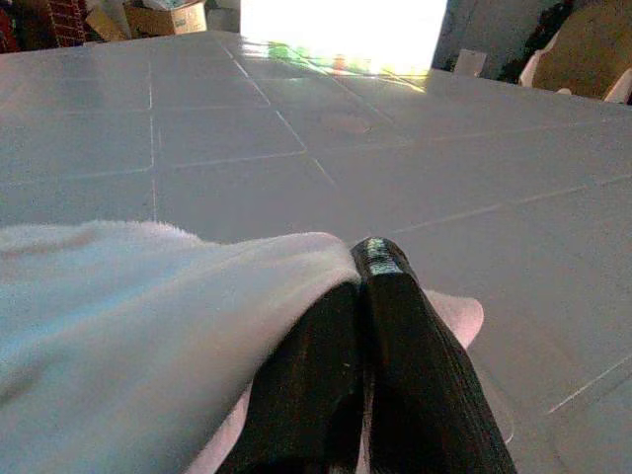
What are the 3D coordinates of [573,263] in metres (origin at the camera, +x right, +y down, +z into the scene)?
(0.143, 0.017, 0.220)

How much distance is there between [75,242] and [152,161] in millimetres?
147

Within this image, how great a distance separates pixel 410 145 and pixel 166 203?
0.726 ft

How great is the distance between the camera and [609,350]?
166 millimetres

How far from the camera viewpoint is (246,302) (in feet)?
0.229

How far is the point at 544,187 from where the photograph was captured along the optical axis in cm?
31.0

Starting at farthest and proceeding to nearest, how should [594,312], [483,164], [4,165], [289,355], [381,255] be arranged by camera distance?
1. [483,164]
2. [4,165]
3. [594,312]
4. [381,255]
5. [289,355]

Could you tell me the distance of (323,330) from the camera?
0.063 metres

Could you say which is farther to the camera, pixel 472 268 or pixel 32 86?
pixel 32 86

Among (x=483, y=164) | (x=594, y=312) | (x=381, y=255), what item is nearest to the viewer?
(x=381, y=255)

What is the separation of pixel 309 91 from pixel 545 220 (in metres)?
0.306

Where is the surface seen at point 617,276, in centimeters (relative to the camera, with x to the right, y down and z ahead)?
(16.1, 2.3, 21.2)

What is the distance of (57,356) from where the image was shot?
76 mm

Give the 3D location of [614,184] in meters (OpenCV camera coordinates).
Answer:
(0.251, -0.041, 0.334)

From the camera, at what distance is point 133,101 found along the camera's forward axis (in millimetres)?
376

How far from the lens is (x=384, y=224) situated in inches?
9.06

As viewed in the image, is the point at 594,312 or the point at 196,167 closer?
the point at 594,312

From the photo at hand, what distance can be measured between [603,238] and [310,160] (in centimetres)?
19.9

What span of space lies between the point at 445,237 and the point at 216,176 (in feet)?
0.482

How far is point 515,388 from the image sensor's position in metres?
0.143

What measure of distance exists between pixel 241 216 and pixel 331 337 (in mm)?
163

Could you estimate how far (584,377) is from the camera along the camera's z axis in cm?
15.1

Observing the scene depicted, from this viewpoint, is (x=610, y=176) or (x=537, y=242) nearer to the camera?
(x=537, y=242)
